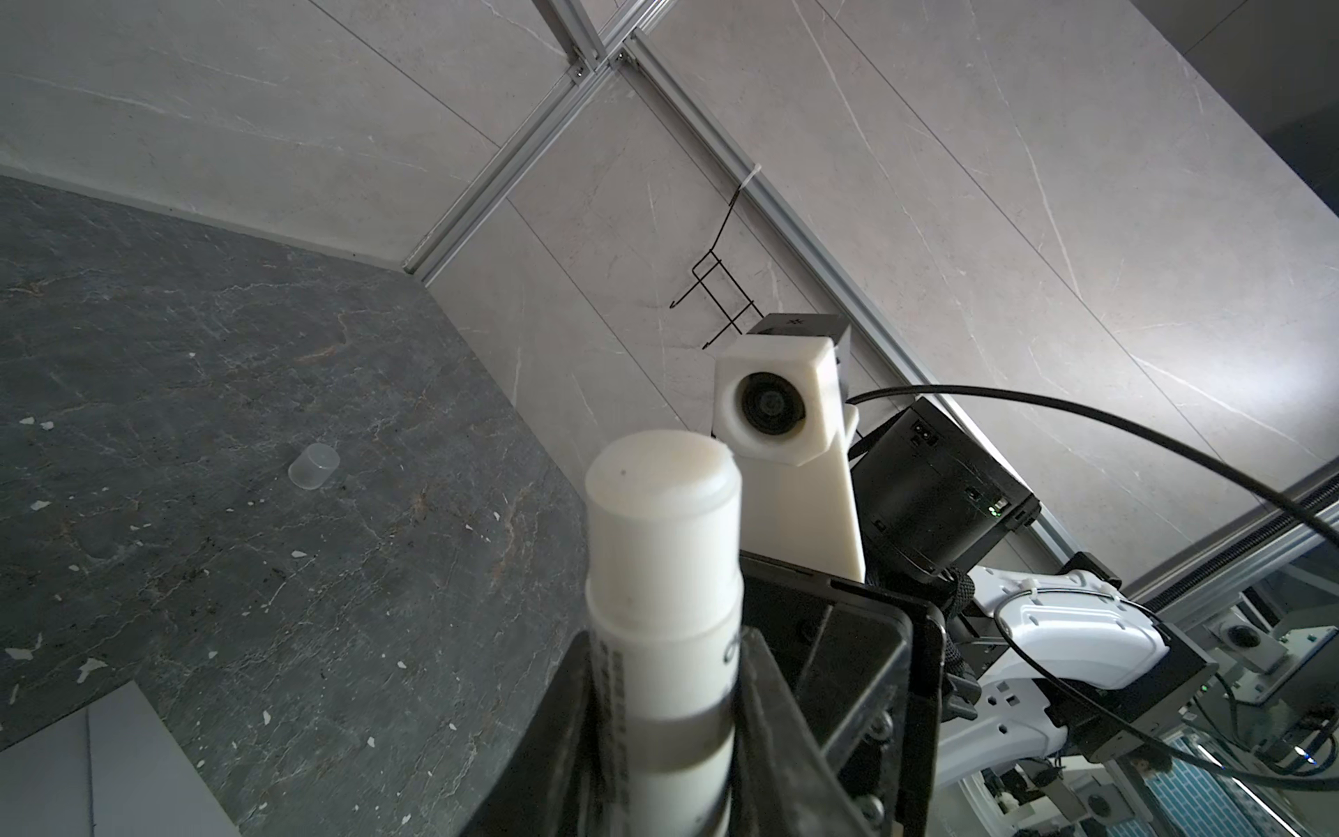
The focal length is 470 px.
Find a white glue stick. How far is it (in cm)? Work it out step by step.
Location: (662, 480)
Endpoints: (593, 634), (738, 633)
Apparent span = sqrt((738 - 593)^2 + (634 - 633)^2) = 145 px
Real span: about 2.2 cm
Distance from the camera = focal length * real span / apparent span = 470 * 2.2 / 145 = 7.1 cm
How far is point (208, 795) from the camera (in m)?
0.229
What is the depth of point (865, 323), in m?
0.639
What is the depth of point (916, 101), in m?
0.626
